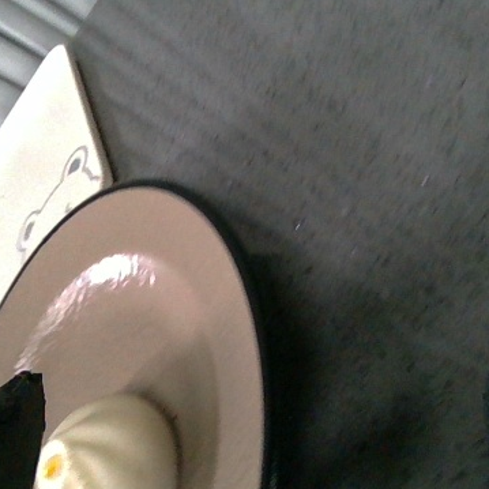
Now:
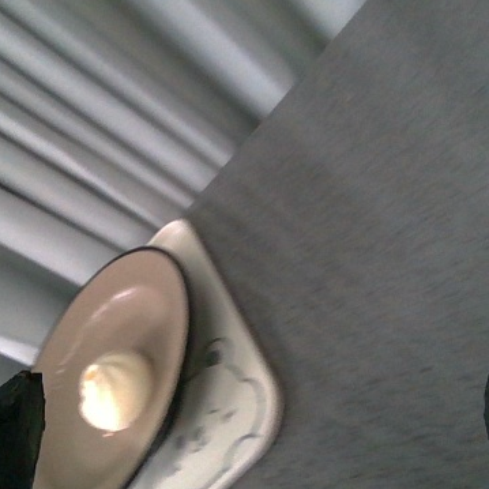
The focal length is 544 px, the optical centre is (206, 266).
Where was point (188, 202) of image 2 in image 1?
[74, 29]
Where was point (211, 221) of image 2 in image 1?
[89, 43]
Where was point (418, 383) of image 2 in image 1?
[207, 150]
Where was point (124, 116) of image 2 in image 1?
out of view
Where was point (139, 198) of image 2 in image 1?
[22, 24]
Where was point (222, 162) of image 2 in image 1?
out of view
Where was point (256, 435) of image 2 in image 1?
hidden
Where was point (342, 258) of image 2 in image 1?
[175, 54]
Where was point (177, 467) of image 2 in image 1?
hidden
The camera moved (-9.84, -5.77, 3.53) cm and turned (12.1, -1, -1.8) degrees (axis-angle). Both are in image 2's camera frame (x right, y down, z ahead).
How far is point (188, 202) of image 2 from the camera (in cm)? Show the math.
In image 1: (74, 29)
Lens distortion: small
With the camera's turn undone = (74, 29) rotated by (-12.1, 1, 1.8) degrees = (98, 153)
Parallax in x = 98 - 188 = -90 px
Pixels from centre = 98 - 206 = -108 px
Depth = (focal length * move right - pixels from centre * move ahead) / parallax = (544 * (-9.84) - (-108) * 3.53) / (-90) = (-5352.96 - (-381.24)) / (-90) = -4971.72 / (-90) = 55.2 cm
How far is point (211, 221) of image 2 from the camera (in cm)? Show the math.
In image 1: (89, 43)
Lens distortion: small
With the camera's turn undone = (89, 43) rotated by (-12.1, 1, 1.8) degrees = (111, 166)
Parallax in x = 111 - 211 = -100 px
Pixels from centre = 111 - 206 = -95 px
Depth = (focal length * move right - pixels from centre * move ahead) / parallax = (544 * (-9.84) - (-95) * 3.53) / (-100) = (-5352.96 - (-335.35)) / (-100) = -5017.61 / (-100) = 50.2 cm
